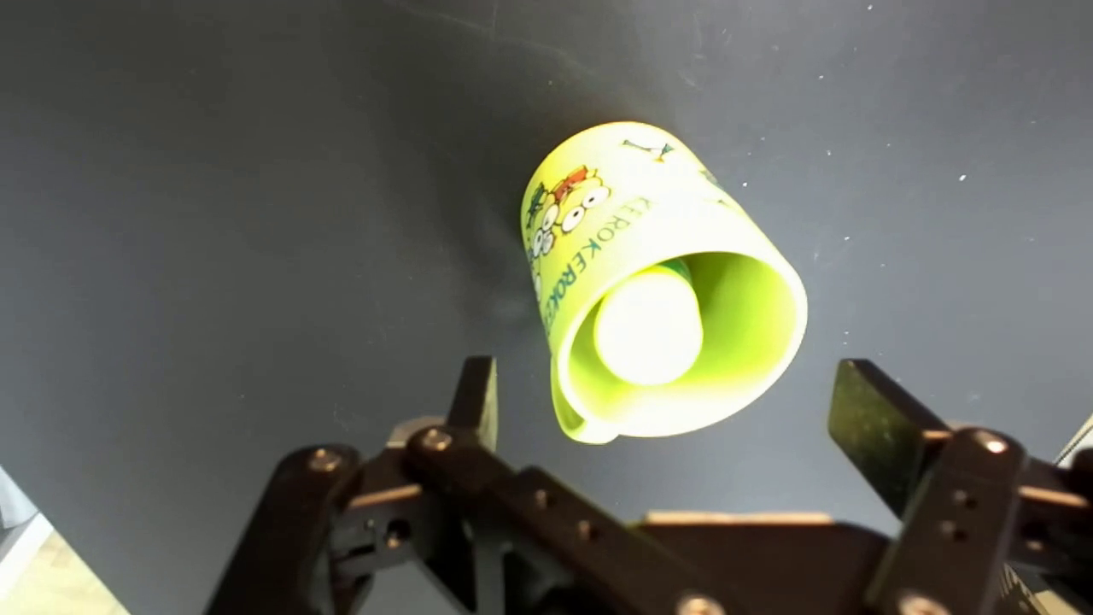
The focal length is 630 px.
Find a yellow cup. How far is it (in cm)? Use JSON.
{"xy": [628, 210], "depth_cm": 20.0}
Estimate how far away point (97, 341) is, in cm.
28.2
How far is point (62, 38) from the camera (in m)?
0.21
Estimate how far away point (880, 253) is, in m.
0.33
